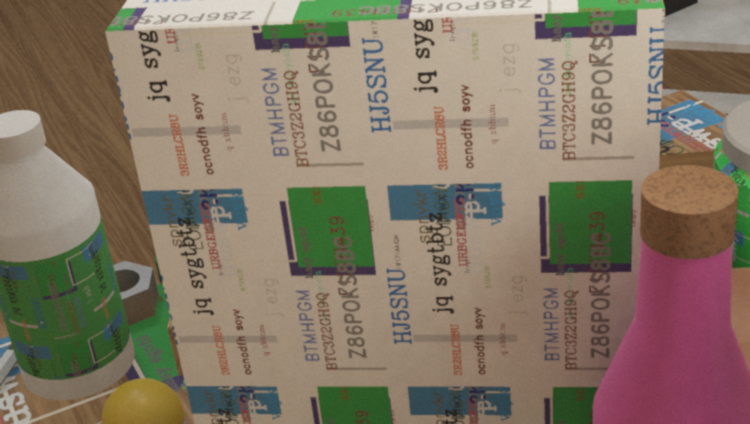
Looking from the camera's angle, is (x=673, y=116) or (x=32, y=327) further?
(x=673, y=116)

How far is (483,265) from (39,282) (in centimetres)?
29.4

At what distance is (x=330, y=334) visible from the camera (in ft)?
1.57

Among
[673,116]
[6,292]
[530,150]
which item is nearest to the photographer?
[530,150]

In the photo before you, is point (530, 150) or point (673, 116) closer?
point (530, 150)

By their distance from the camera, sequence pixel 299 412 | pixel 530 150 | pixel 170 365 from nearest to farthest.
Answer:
pixel 530 150
pixel 299 412
pixel 170 365

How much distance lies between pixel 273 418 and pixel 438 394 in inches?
2.77

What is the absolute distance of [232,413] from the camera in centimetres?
50.7

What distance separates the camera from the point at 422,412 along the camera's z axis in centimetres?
49.6

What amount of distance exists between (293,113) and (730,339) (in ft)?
0.55

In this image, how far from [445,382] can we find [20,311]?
0.925 feet

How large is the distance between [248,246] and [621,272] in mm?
139

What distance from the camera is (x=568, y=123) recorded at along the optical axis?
1.370ft

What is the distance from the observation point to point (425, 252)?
1.486ft

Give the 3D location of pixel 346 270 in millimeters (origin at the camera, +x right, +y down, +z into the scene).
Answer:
(-11, 22, 461)

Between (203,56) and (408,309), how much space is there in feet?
0.41

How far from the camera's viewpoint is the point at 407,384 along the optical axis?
0.49 meters

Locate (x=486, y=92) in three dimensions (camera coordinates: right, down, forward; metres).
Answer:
(0.038, -0.041, 0.415)

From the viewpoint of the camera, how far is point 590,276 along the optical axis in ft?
1.48

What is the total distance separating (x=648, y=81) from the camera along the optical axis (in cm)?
40.6

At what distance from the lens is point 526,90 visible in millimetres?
413

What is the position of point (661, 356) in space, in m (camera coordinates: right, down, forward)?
(0.096, 0.048, 0.410)

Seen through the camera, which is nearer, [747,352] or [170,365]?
[747,352]
